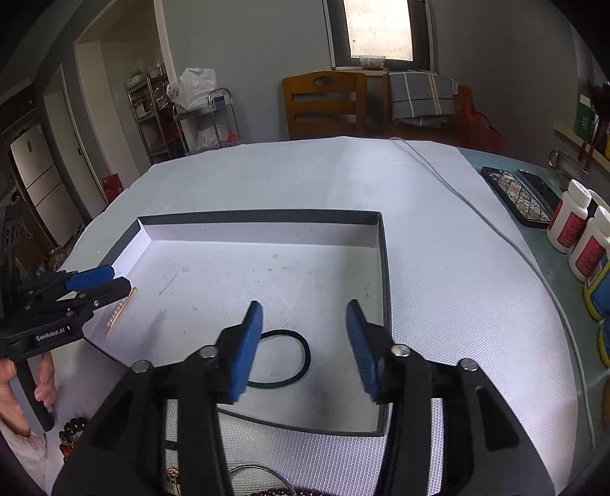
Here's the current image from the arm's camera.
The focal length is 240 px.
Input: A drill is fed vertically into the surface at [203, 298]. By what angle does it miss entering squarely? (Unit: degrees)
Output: 1°
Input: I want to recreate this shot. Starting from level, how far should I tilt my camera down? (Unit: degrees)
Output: 44°
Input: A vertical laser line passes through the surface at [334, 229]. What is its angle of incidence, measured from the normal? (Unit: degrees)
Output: 84°
